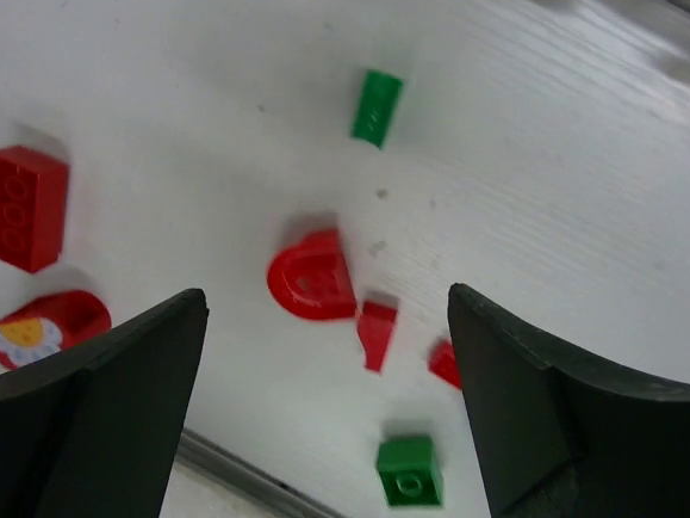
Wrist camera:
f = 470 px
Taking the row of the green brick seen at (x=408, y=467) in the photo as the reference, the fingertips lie above it.
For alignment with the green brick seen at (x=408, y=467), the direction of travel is right.
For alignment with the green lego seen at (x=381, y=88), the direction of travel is right.
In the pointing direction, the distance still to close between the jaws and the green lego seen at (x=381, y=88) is 0.091 m.
